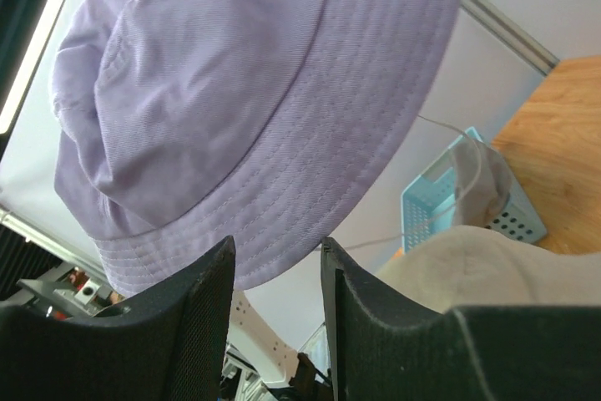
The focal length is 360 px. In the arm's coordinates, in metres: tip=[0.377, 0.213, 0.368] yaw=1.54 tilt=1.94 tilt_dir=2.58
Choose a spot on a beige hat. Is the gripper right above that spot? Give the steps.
Beige hat: pixel (519, 267)
Going straight down, the gripper lands: below the image
Offset right in the image ≈ 0.057 m
Offset up in the image ≈ 0.044 m
Image right, in the arm's axes = (cos(yaw), sin(yaw)) = (cos(1.54), sin(1.54)) = (0.031, 1.000)
Image up, in the arm's axes = (-sin(yaw), cos(yaw)) = (-1.000, 0.031)
Move = offset right × image right + offset up × image up = 0.057 × (0.031, 1.000) + 0.044 × (-1.000, 0.031) = (-0.042, 0.058) m
Goal = tip + move = (0.377, 0.213) + (-0.042, 0.058) = (0.335, 0.271) m
Distance to move = √((-0.042)² + 0.058²) = 0.072 m
Lined up (within 0.02 m)? 0.072 ≥ 0.02, so no
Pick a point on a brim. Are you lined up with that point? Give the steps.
Brim: pixel (277, 159)
Going straight down, the gripper lands: below the image
Offset right in the image ≈ 0.026 m
Offset up in the image ≈ 0.020 m
Image right, in the arm's axes = (cos(yaw), sin(yaw)) = (cos(1.54), sin(1.54)) = (0.031, 1.000)
Image up, in the arm's axes = (-sin(yaw), cos(yaw)) = (-1.000, 0.031)
Move = offset right × image right + offset up × image up = 0.026 × (0.031, 1.000) + 0.020 × (-1.000, 0.031) = (-0.019, 0.027) m
Goal = tip + move = (0.377, 0.213) + (-0.019, 0.027) = (0.358, 0.240) m
Distance to move = √((-0.019)² + 0.027²) = 0.033 m
Lined up (within 0.02 m)? 0.033 ≥ 0.02, so no
